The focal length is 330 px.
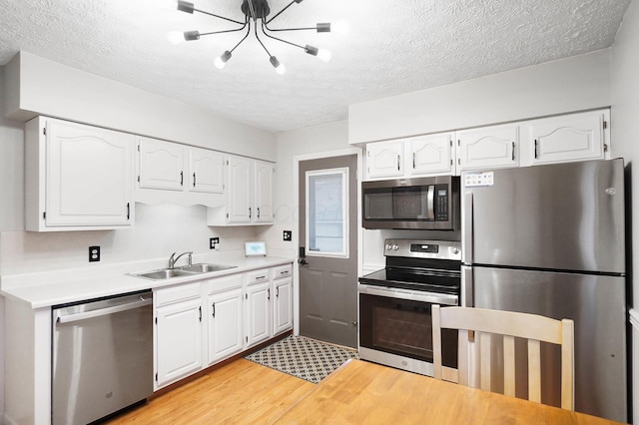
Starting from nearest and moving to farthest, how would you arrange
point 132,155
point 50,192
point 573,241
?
point 573,241, point 50,192, point 132,155

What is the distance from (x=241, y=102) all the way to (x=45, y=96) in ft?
4.47

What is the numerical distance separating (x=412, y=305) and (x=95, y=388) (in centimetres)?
217

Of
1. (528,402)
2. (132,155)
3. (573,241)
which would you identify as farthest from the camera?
(132,155)

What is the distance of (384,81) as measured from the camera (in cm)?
255

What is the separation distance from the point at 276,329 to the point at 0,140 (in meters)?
2.78

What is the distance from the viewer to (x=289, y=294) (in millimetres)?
3785

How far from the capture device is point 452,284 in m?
2.46

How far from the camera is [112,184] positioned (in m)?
2.50

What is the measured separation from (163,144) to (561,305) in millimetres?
3081

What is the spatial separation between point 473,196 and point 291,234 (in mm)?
2244

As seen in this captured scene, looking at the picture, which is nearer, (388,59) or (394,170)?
(388,59)

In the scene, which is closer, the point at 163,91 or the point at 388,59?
the point at 388,59

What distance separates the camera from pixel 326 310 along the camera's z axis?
362 cm

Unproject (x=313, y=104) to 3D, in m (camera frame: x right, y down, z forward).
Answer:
(-0.06, -0.99, 3.04)

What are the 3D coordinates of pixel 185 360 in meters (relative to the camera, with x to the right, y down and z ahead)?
(-1.07, 1.18, 2.64)

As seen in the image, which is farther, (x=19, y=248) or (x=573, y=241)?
(x=19, y=248)

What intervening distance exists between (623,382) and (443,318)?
3.87 ft

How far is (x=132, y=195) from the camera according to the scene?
8.63 ft

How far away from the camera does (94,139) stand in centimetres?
240

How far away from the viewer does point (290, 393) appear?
258 cm

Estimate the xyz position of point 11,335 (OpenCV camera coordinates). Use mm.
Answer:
(-2018, 808, 2180)

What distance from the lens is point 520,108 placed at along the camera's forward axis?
235 cm
